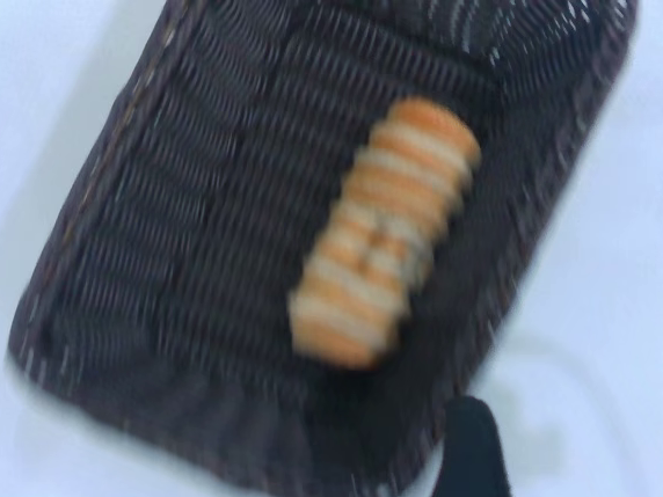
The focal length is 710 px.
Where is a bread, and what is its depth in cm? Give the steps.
Position in the image: (381, 232)
Edges: (332, 210), (433, 259)
Size in the image = sqrt((433 - 332)^2 + (259 - 210)^2) = 112 px
Actual size: about 6.2 cm
Depth = focal length * actual size / size in the image = 710 * 6.2 / 112 = 39.3 cm
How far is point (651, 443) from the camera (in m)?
0.419
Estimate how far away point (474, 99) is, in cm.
43.1
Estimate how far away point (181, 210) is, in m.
0.402
